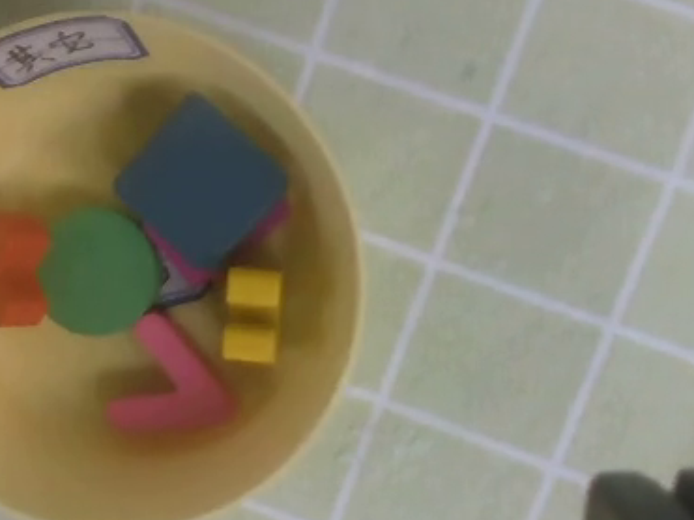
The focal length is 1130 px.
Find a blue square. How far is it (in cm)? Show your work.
Location: (201, 182)
Edges: (152, 141), (253, 230)
Size in the image = √((253 − 152)² + (230 − 141)²) = 135 px
Physical size ≈ 3.4 cm
Depth = focal length × physical size / size in the image = 1130 × 3.4 / 135 = 28.5 cm
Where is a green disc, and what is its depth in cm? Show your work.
Location: (101, 270)
Edges: (82, 334), (119, 213)
Size in the image = √((119 − 82)² + (334 − 213)²) = 127 px
Physical size ≈ 3.4 cm
Depth = focal length × physical size / size in the image = 1130 × 3.4 / 127 = 30.3 cm
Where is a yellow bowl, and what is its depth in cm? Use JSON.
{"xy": [27, 130], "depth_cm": 30.6}
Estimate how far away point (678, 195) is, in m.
0.294
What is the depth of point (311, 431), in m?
0.261
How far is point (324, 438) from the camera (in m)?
0.311
